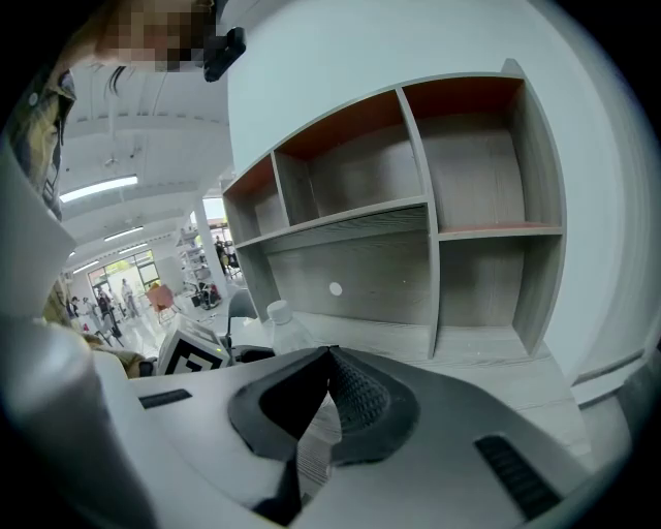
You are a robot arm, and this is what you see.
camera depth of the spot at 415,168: 29.8 cm
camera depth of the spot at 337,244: 46.6 cm
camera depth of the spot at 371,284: 45.6 cm
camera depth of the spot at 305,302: 62.8 cm
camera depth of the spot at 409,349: 33.6 cm
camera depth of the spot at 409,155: 29.3 cm
